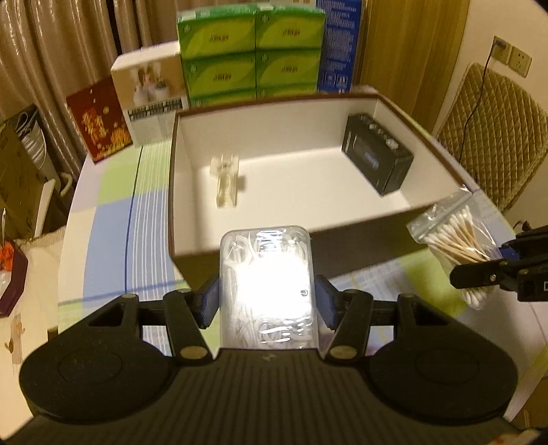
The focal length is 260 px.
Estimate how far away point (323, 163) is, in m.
0.434
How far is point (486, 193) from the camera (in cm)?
67.8
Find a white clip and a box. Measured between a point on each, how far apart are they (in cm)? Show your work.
White clip: pixel (225, 170), depth ≈ 35.9 cm
Box: pixel (295, 25), depth ≈ 36.3 cm
Gap in the image plane ≈ 30.1 cm
Depth gap = 36.3 - 35.9 = 0.4 cm
Straight-line distance = sqrt(gap in the image plane^2 + depth gap^2) = sqrt(30.1^2 + 0.4^2) = 30.1 cm
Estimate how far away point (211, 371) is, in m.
0.053
